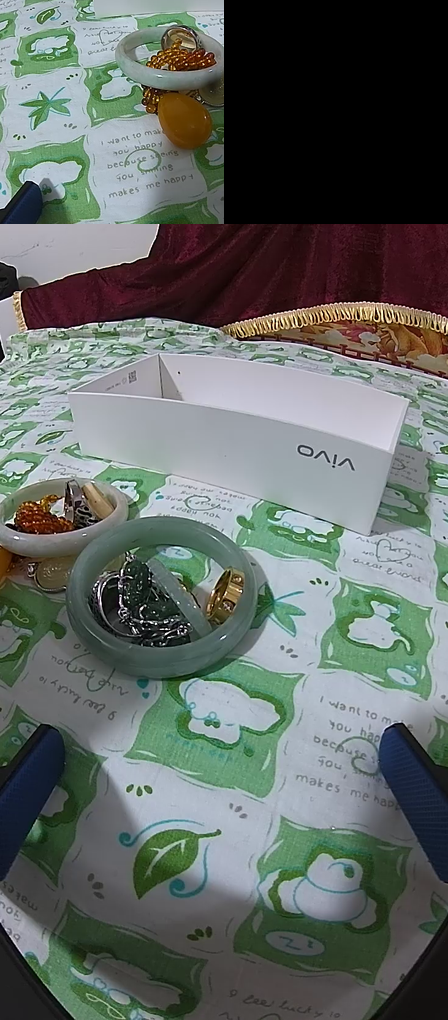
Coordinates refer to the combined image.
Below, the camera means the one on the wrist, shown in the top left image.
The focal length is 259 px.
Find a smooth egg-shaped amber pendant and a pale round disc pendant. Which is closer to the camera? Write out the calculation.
Smooth egg-shaped amber pendant: pixel (185, 121), depth ≈ 12.3 cm
Pale round disc pendant: pixel (221, 92), depth ≈ 14.6 cm
Depths: 12.3 < 14.6
Closer: smooth egg-shaped amber pendant
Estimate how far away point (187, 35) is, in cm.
14.9
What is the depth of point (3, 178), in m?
0.113
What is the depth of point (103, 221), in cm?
10.4
